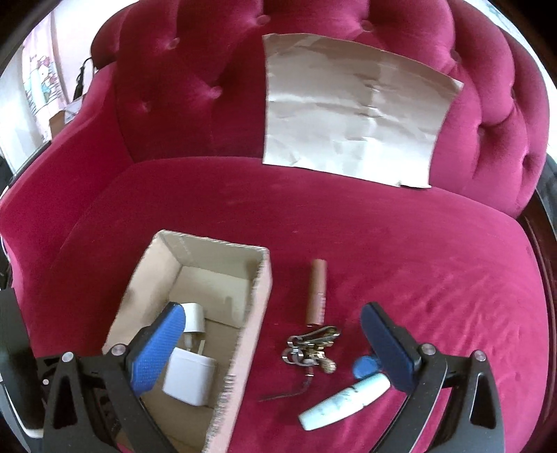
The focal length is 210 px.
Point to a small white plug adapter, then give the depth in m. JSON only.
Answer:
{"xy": [195, 317], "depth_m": 0.188}

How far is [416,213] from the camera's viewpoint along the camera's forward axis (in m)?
0.279

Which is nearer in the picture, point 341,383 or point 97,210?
point 341,383

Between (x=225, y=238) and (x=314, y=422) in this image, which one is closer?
(x=314, y=422)

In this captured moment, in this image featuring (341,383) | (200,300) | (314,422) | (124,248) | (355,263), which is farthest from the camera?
(124,248)

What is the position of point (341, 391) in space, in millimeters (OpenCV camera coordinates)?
(62, 139, 157)

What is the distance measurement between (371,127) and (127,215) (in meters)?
0.447

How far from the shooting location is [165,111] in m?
0.352

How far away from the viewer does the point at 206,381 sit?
0.508 ft

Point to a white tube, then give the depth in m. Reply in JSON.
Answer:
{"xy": [345, 397], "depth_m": 0.146}

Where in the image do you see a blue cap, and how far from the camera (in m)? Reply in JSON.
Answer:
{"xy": [364, 368], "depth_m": 0.171}

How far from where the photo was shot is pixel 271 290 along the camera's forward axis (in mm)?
228

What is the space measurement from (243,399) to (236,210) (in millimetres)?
239

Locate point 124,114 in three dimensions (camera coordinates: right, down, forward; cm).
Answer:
(-37.0, -31.3, 35.7)

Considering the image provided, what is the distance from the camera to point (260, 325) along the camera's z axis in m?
0.198

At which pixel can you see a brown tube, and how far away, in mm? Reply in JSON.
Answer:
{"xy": [318, 291], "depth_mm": 212}

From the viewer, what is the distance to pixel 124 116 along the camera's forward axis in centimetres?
36.2

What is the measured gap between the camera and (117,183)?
1.262ft

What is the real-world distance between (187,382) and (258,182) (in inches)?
11.46

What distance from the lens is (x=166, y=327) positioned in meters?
0.087

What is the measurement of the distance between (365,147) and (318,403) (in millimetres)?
367

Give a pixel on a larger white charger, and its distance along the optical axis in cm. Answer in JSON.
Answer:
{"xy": [190, 378], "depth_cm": 15.1}

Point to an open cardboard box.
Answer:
[258,314]
